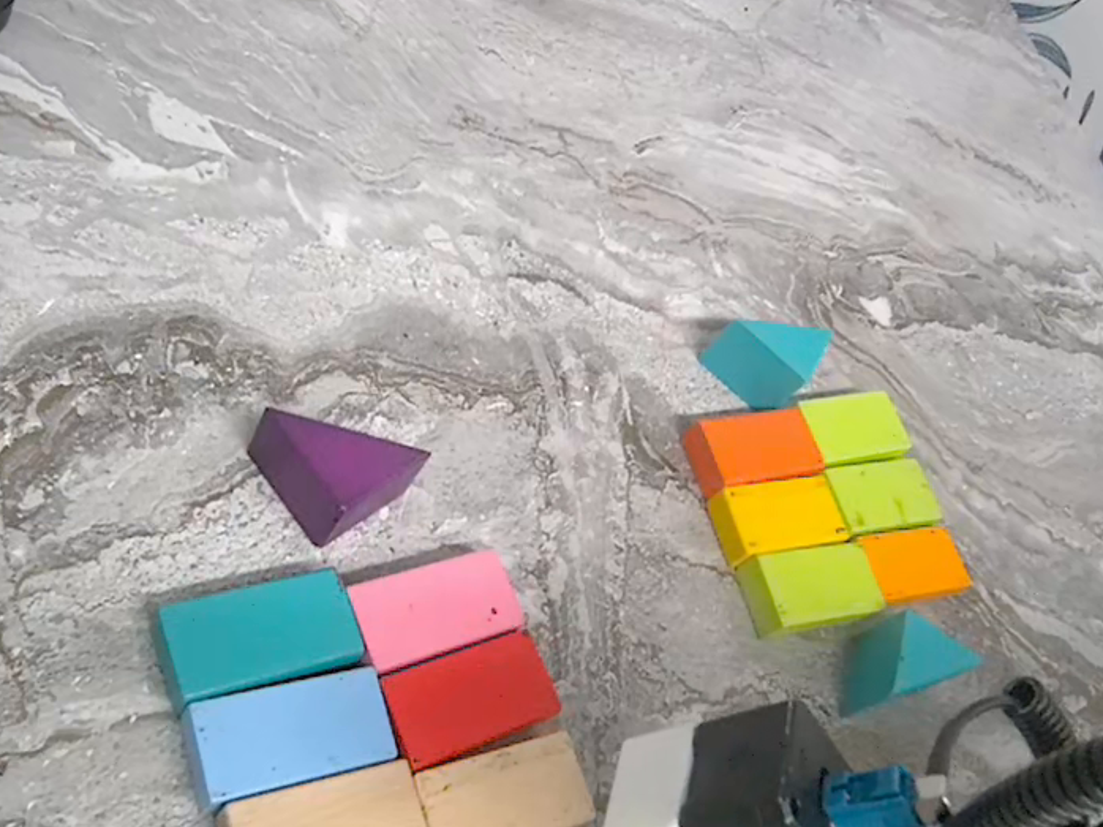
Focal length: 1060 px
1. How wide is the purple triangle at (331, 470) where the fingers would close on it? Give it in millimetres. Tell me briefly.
About 48 mm.
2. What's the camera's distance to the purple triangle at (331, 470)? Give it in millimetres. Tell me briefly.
About 366 mm.
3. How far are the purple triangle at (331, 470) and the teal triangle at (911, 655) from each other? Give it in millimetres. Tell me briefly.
Roughly 240 mm in a straight line.
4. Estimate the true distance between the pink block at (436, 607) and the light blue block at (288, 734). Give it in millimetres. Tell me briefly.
~68 mm
